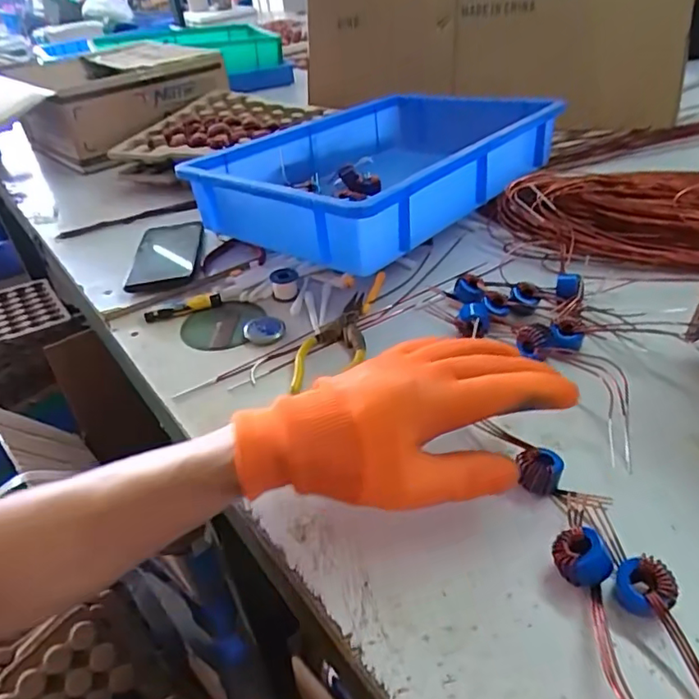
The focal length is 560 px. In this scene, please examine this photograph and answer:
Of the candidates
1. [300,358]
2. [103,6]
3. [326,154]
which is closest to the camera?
[300,358]

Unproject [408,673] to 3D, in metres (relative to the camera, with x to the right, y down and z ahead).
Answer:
(0.031, 0.167, 0.286)

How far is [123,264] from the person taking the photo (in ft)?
2.571

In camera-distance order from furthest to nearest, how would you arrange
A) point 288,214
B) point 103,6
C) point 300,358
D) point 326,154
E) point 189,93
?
point 103,6 → point 189,93 → point 326,154 → point 288,214 → point 300,358

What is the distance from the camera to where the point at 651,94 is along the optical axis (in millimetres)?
878

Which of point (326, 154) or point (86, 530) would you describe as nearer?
point (86, 530)

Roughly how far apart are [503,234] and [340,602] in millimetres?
490

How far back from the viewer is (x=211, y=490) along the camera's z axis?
1.078ft

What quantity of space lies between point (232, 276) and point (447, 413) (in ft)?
1.229

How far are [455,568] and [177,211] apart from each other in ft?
1.949

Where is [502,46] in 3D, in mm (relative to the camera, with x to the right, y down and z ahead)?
(264, -522, 960)

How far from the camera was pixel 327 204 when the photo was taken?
1.632 ft

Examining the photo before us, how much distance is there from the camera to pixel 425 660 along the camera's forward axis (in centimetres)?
29.2

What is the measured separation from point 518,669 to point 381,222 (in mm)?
366

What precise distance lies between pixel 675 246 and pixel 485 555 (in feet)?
1.364

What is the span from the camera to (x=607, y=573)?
307 mm

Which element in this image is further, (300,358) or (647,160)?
(647,160)

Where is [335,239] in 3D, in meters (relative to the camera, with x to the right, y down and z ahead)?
(-0.013, -0.105, 0.532)

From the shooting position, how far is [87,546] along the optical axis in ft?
1.123

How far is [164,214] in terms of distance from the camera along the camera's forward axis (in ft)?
2.455

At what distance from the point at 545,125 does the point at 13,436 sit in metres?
0.798

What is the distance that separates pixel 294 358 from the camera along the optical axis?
505 millimetres

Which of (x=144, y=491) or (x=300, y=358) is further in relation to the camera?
(x=300, y=358)
